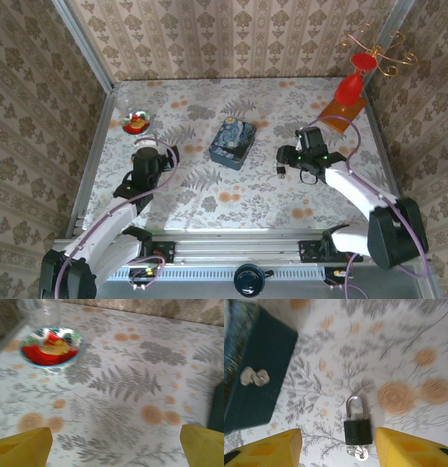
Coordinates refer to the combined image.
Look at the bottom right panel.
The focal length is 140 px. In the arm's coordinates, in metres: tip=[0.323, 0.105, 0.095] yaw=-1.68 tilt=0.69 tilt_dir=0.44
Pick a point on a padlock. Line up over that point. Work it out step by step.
Padlock: at (357, 426)
Where the gripper would land: (363, 420)
Error right in the image ≈ -0.007 m
Error up in the image ≈ -0.008 m
Image right, in the arm's axes = (cos(yaw), sin(yaw)) = (cos(-1.68), sin(-1.68)) = (-0.109, -0.994)
Image up, in the arm's axes = (-sin(yaw), cos(yaw)) = (0.994, -0.109)
Move = error right × image right + error up × image up = -0.007 × (-0.109, -0.994) + (-0.008) × (0.994, -0.109) = (-0.007, 0.008) m
Target = tip + move = (0.323, 0.105) + (-0.007, 0.008) = (0.316, 0.113) m
Distance to move = √((-0.007)² + 0.008²) = 0.011 m
Lined up before moving (within 0.02 m)? 0.011 < 0.02, so yes
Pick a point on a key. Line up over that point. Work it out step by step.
Key: at (359, 453)
Where the gripper would land: (363, 420)
Error right in the image ≈ -0.009 m
Error up in the image ≈ -0.042 m
Image right, in the arm's axes = (cos(yaw), sin(yaw)) = (cos(-1.68), sin(-1.68)) = (-0.109, -0.994)
Image up, in the arm's axes = (-sin(yaw), cos(yaw)) = (0.994, -0.109)
Move = error right × image right + error up × image up = -0.009 × (-0.109, -0.994) + (-0.042) × (0.994, -0.109) = (-0.041, 0.014) m
Target = tip + move = (0.323, 0.105) + (-0.041, 0.014) = (0.282, 0.119) m
Distance to move = √((-0.041)² + 0.014²) = 0.043 m
Lined up before moving (within 0.02 m)? 0.043 ≥ 0.02, so no
